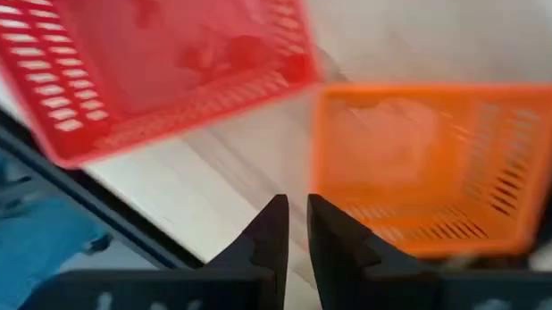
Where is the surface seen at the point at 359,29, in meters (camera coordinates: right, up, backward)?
(0.056, 0.084, -0.193)

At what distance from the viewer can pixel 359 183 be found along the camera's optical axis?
227 millimetres

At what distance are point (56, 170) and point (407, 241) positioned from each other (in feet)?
0.836

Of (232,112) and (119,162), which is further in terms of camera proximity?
(119,162)

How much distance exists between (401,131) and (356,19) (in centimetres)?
8.7

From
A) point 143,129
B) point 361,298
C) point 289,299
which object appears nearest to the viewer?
point 361,298

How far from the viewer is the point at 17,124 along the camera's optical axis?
19.6 centimetres

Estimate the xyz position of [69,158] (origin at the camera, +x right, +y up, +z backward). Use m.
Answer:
(-0.110, -0.002, -0.151)

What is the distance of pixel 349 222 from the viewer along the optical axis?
0.079 metres

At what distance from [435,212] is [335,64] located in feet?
0.466

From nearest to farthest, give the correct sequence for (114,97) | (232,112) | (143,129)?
(232,112)
(143,129)
(114,97)

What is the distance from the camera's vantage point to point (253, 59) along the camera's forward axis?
192 millimetres

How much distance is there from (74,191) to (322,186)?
0.610 ft

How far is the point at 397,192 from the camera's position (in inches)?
9.14

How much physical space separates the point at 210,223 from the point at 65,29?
16.3 centimetres

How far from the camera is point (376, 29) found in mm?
194

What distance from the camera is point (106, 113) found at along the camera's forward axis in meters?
0.191

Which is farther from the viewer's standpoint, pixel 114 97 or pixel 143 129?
pixel 114 97

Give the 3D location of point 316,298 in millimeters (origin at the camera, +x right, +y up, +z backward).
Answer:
(37, -130, -260)

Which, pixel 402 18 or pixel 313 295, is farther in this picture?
pixel 313 295

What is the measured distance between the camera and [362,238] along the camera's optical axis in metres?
0.069

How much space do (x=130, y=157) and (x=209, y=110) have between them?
9.1 cm

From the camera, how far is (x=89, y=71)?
18.5 centimetres
